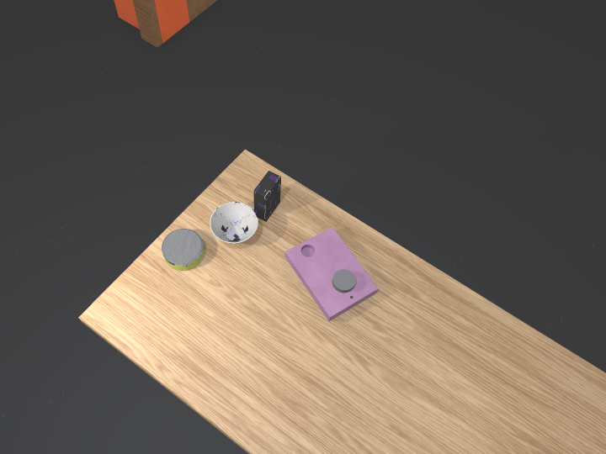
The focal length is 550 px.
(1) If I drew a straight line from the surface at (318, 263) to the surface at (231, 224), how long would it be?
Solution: 21.3 cm.
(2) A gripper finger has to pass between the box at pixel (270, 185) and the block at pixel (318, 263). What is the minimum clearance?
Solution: 9.4 cm.
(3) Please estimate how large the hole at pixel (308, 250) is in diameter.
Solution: 3.0 cm.
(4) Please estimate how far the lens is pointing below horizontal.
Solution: 60°.
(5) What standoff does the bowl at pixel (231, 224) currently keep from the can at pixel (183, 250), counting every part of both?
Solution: 2.9 cm.
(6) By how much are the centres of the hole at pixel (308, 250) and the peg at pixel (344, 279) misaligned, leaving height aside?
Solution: 10.1 cm.
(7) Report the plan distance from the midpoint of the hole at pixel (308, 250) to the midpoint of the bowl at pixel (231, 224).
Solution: 16.4 cm.
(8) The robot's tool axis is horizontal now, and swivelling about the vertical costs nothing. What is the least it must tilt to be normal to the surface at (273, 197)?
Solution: 0°.
